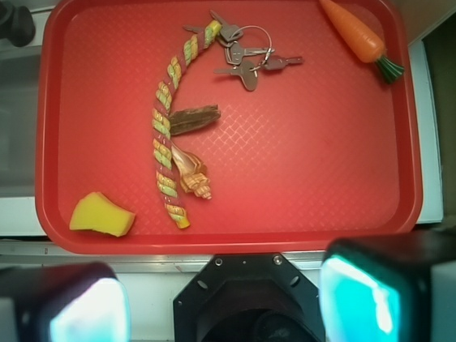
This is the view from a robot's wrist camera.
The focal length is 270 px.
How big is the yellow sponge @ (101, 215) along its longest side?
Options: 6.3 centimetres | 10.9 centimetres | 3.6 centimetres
6.3 centimetres
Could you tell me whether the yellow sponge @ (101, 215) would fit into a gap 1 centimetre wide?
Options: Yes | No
No
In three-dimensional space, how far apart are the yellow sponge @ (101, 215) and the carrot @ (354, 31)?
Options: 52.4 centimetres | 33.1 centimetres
33.1 centimetres
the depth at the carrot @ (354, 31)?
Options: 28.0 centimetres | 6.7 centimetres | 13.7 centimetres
28.0 centimetres
